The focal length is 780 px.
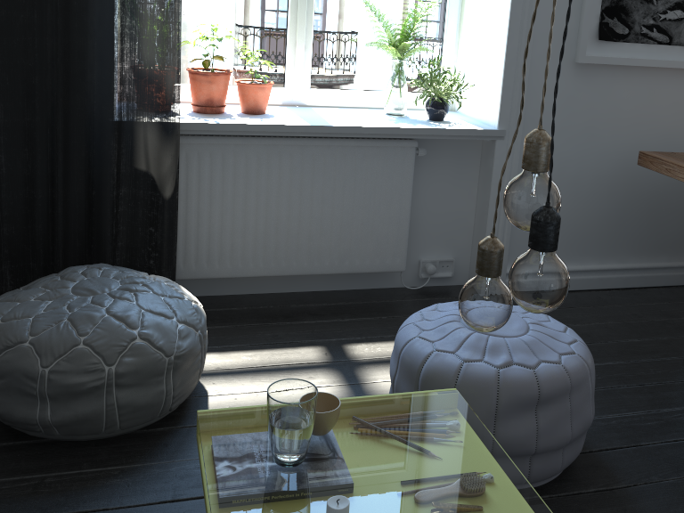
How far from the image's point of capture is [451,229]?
3.59 metres

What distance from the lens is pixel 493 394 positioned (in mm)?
2084

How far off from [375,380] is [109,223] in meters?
1.12

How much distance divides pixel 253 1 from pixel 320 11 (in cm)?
30

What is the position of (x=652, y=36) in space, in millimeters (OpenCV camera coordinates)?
(1404, -991, 3391)

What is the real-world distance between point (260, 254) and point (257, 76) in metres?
0.74

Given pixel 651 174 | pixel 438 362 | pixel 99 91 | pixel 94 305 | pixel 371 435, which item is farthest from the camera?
pixel 371 435

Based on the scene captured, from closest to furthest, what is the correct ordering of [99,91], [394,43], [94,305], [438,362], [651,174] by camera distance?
[438,362], [94,305], [99,91], [394,43], [651,174]

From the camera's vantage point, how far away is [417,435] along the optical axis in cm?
1015

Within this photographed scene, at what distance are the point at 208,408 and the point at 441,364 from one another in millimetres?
806

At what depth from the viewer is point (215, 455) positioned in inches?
441

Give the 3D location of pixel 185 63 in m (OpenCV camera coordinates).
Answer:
(-0.69, -0.85, 3.42)

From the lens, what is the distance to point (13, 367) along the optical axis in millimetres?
2216

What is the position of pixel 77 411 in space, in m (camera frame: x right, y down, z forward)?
(-0.71, 0.41, 2.23)

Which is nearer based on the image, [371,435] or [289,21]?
[289,21]

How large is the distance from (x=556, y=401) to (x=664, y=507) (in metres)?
0.42

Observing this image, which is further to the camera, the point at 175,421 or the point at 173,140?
the point at 173,140

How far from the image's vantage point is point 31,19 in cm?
264

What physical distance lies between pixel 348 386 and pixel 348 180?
3.11ft

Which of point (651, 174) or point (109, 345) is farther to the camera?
point (651, 174)

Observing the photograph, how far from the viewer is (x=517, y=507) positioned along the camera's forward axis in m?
9.42

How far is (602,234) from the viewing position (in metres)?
3.67

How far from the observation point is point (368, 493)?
10445 mm
